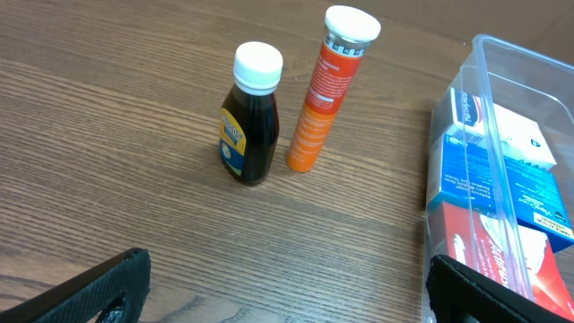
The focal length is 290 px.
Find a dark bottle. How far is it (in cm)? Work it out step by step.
Position in the image: (249, 120)
Edge pixels: (221, 111), (276, 114)
Span in the image = √((276 − 221)² + (114 − 111)²) = 55 px
Actual span ≈ 4.0 cm
Depth = focal length × actual span ÷ span in the image = 290 × 4.0 ÷ 55 = 21.1 cm
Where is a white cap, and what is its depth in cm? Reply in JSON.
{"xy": [257, 66], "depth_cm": 17.2}
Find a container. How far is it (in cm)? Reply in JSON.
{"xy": [513, 77], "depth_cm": 32.4}
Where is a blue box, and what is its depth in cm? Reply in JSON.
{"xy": [536, 200], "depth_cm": 25.7}
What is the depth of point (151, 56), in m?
0.332
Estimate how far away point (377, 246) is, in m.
0.241
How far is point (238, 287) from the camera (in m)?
0.199
